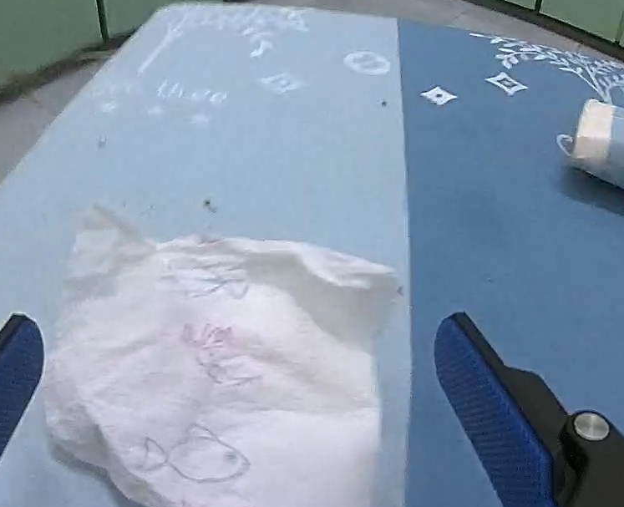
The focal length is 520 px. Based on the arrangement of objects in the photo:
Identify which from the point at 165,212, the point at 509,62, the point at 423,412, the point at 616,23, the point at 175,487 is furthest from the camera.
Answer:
the point at 616,23

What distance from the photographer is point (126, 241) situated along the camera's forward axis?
16.5cm

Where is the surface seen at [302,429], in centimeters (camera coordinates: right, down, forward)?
(-0.2, 5.4, 15.1)

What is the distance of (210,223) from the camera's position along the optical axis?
0.757 feet

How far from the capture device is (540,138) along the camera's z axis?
0.30 metres

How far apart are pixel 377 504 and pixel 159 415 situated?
74 millimetres

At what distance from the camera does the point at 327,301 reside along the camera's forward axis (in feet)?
0.56

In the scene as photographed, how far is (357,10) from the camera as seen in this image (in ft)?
5.75

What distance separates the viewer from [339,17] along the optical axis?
39.9cm

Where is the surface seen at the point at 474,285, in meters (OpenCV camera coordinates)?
(0.071, 0.015, 0.217)

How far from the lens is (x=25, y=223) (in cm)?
22.2

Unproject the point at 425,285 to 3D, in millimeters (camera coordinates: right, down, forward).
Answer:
(48, 14, 216)

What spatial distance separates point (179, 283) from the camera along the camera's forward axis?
16.9 centimetres

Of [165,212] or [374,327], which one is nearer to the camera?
[374,327]

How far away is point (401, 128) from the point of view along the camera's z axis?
0.29 metres

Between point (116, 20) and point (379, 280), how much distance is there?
149.0cm

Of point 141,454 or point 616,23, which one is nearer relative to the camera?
point 141,454

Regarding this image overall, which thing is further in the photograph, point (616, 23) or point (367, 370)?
point (616, 23)

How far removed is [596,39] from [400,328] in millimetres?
2075

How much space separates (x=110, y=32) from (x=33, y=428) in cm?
148.3

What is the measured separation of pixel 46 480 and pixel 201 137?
196 millimetres

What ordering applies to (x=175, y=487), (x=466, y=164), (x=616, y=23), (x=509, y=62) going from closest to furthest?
1. (x=175, y=487)
2. (x=466, y=164)
3. (x=509, y=62)
4. (x=616, y=23)

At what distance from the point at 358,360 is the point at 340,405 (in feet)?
0.06
